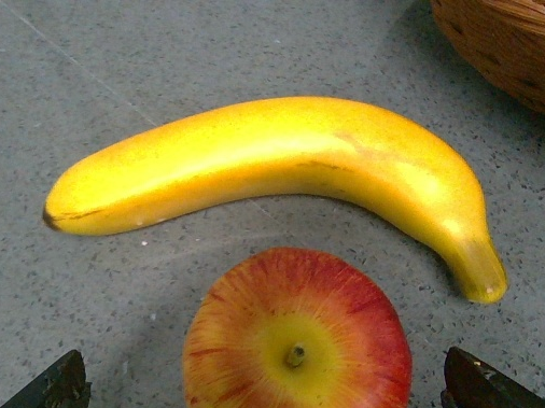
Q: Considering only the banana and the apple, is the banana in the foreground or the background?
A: The background.
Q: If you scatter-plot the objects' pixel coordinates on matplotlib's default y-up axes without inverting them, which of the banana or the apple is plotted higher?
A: The apple.
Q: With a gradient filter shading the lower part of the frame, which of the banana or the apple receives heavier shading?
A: The apple.
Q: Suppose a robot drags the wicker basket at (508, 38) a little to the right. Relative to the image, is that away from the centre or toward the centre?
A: Away from the centre.
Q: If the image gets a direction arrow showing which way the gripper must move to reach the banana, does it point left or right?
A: Right.
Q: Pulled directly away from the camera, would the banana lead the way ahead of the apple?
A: Yes.
